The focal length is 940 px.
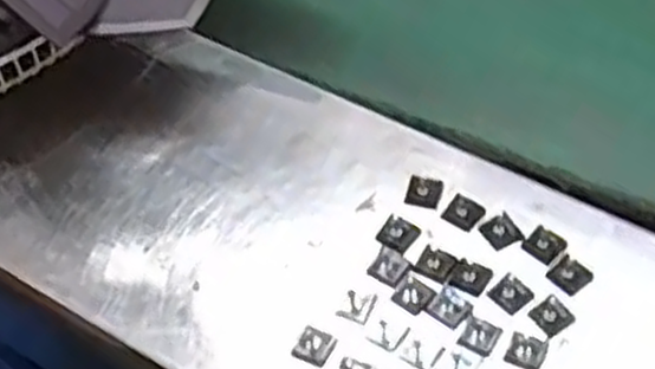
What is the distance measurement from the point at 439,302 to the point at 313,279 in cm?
6.7

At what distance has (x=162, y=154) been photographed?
565mm

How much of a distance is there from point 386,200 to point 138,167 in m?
0.150

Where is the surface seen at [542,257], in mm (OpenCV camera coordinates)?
(114, 38, 491)

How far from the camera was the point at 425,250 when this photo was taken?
49.9cm

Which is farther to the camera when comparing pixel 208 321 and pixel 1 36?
pixel 1 36

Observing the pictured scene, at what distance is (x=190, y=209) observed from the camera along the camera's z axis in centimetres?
53.8

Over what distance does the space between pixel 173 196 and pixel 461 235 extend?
167mm

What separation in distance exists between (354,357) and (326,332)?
20 mm

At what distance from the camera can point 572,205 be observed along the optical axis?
51.4 cm

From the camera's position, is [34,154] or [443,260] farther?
[34,154]

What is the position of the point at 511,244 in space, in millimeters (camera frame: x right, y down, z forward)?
(99, 32, 499)

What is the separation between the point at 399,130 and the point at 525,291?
130mm

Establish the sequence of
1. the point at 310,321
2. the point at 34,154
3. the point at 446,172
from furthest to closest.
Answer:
1. the point at 34,154
2. the point at 446,172
3. the point at 310,321

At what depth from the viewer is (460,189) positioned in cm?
52.1

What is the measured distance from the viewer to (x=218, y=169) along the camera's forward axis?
556 mm

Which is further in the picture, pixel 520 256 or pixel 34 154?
pixel 34 154

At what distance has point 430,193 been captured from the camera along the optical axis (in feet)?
1.716

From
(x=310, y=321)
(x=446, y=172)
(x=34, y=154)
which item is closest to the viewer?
(x=310, y=321)

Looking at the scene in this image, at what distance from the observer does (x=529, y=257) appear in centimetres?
49.2

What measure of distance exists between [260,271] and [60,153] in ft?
0.563

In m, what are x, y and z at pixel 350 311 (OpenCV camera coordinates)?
(0.012, 0.065, 0.479)

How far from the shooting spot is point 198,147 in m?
0.567
